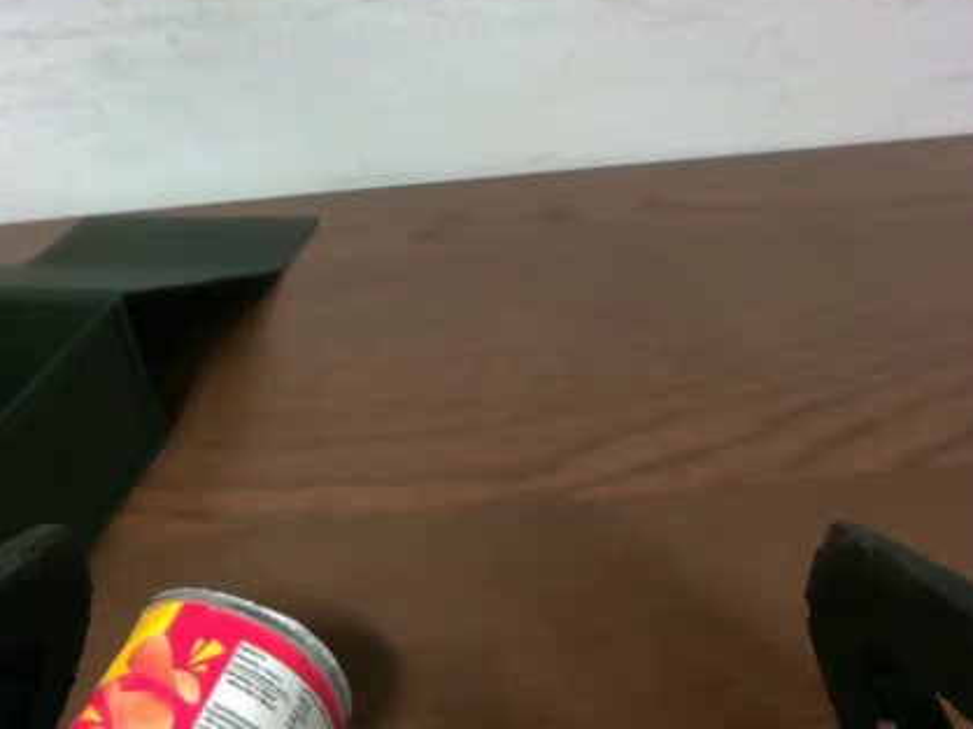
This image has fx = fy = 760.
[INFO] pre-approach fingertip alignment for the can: 5 centimeters to the left / 9 centimeters down
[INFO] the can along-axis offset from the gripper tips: 6 centimeters
